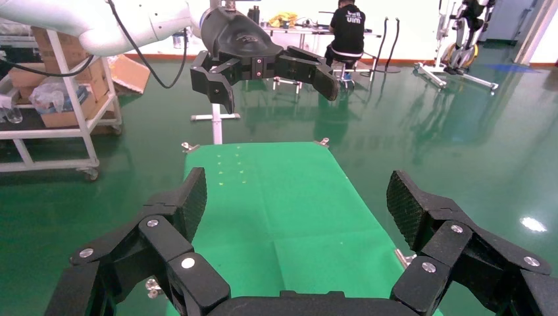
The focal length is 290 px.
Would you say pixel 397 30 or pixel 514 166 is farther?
pixel 397 30

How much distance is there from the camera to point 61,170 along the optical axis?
2.083 metres

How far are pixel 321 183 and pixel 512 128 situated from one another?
316.6 centimetres

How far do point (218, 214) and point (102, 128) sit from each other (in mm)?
2312

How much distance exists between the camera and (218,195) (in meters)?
0.955

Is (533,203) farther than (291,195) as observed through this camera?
Yes

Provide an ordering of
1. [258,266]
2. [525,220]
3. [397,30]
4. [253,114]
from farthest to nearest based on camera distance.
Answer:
[397,30] → [253,114] → [525,220] → [258,266]

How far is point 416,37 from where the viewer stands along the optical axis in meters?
4.652

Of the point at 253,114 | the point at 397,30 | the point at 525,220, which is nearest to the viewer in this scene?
the point at 525,220

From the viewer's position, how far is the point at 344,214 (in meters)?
0.874

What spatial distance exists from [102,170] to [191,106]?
122.4 centimetres

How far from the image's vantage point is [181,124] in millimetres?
2747

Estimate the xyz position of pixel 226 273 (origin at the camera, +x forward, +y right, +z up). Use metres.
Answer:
(0.709, -0.134, -0.278)

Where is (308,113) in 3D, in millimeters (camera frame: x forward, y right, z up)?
(3267, 319, 542)

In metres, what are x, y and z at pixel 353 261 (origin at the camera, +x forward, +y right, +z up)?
(0.734, 0.185, -0.256)

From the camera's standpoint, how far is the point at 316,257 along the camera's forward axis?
2.444 ft

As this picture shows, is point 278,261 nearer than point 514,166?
Yes

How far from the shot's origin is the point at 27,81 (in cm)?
188.4

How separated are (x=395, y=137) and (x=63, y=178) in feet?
9.262

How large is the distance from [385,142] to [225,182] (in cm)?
212.3

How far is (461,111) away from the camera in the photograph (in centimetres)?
338.1

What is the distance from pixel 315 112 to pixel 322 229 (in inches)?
101.04

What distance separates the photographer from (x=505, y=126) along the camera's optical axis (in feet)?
10.110
